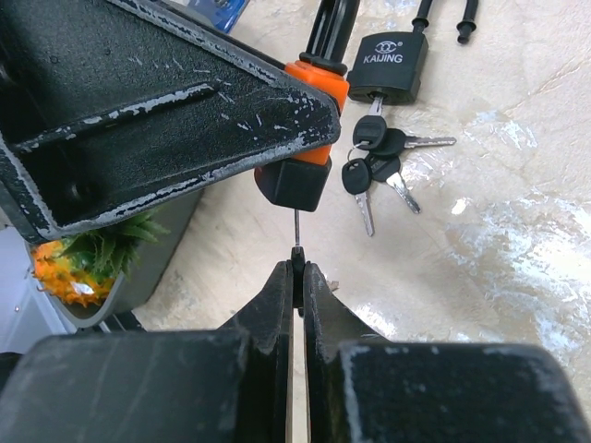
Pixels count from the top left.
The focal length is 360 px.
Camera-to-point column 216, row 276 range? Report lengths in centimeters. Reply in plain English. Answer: The camera is 37.0 cm from point column 216, row 276.
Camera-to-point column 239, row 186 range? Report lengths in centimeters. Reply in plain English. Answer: The camera is 37.1 cm from point column 239, row 186.
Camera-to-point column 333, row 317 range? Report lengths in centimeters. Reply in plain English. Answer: The camera is 8.8 cm from point column 333, row 317.
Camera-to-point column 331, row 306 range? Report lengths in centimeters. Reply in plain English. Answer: The camera is 9.6 cm from point column 331, row 306.
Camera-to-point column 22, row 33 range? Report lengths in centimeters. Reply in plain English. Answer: The camera is 8.3 cm from point column 22, row 33.
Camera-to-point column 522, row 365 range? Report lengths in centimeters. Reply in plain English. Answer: The camera is 3.2 cm from point column 522, row 365.
